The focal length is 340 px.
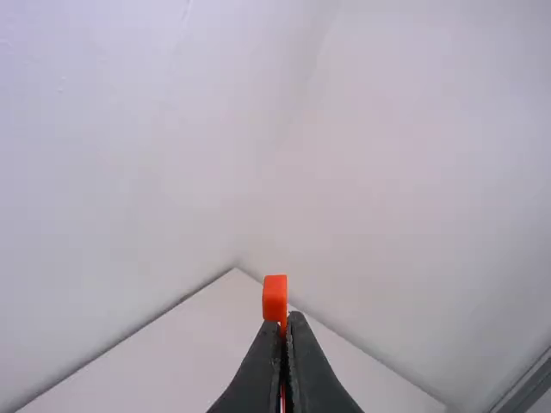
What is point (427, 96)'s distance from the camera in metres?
0.763

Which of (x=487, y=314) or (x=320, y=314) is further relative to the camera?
(x=320, y=314)

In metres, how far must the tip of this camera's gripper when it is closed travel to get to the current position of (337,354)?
0.881

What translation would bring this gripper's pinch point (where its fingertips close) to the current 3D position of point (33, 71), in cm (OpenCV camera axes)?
(-23.9, -16.7, 22.4)

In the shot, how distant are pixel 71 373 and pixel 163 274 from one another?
0.754ft

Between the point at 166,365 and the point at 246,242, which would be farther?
the point at 246,242

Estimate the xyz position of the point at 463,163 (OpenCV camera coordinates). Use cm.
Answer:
(41.1, -10.6, 75.9)

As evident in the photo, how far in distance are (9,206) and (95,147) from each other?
0.112m

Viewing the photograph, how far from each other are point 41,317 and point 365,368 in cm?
74.4

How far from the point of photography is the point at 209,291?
90.9 cm

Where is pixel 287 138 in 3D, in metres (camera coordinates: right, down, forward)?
(0.011, -0.193, 0.919)

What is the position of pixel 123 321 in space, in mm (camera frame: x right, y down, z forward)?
(-316, 222, 662)

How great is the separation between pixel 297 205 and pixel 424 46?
49.1 centimetres

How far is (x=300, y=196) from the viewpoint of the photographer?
0.937m

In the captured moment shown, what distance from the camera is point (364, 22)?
30.92 inches

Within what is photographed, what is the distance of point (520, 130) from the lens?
0.703 m

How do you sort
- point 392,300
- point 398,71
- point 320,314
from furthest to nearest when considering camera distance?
point 320,314 → point 392,300 → point 398,71

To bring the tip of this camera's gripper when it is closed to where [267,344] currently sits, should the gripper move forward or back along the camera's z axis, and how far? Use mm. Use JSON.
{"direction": "back", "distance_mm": 22}

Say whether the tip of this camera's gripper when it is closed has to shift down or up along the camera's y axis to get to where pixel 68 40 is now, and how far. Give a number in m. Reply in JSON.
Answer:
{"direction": "up", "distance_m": 0.204}

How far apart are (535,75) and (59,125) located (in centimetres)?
83.8

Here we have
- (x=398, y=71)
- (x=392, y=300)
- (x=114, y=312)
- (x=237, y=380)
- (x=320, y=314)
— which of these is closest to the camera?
(x=237, y=380)

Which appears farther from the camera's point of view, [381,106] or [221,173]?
[381,106]

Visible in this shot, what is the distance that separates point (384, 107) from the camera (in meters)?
0.805

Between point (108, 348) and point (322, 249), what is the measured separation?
1.839 ft

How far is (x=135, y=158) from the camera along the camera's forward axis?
0.486m

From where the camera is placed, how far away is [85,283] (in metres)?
0.519

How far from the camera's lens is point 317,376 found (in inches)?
2.39
